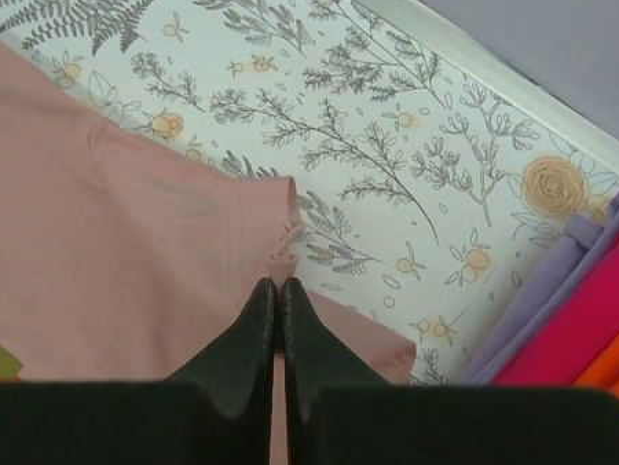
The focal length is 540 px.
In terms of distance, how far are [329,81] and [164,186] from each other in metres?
0.123

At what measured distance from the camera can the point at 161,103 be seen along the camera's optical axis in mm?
327

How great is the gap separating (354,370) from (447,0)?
331 mm

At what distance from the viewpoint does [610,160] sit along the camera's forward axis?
33.2 cm

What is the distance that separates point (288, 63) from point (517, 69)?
0.492 ft

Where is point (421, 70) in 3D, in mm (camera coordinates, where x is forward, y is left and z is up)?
(339, -70, 101)

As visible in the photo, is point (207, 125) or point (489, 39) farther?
point (489, 39)

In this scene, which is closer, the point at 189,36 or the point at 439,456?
the point at 439,456

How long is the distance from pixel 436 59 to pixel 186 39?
0.521 ft

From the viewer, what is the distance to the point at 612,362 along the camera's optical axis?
8.71 inches

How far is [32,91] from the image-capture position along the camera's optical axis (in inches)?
12.09

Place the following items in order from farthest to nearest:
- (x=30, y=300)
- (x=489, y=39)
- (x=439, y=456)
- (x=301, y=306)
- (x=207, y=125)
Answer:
(x=489, y=39) → (x=207, y=125) → (x=30, y=300) → (x=301, y=306) → (x=439, y=456)

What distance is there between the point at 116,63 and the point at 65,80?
33 mm

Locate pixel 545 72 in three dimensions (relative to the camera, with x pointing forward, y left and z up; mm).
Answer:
(348, -150, 103)

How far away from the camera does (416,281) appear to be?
0.309m

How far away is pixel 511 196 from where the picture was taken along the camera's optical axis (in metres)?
0.323

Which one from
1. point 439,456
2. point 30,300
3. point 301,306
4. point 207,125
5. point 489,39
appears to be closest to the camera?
point 439,456

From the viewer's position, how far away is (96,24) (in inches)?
13.28

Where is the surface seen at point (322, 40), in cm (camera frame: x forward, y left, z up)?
(34.1, -0.8, 12.2)

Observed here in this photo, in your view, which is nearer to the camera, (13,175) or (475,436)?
(475,436)

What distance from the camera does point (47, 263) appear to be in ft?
0.968

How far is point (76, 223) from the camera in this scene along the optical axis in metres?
0.299

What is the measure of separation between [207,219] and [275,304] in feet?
0.515
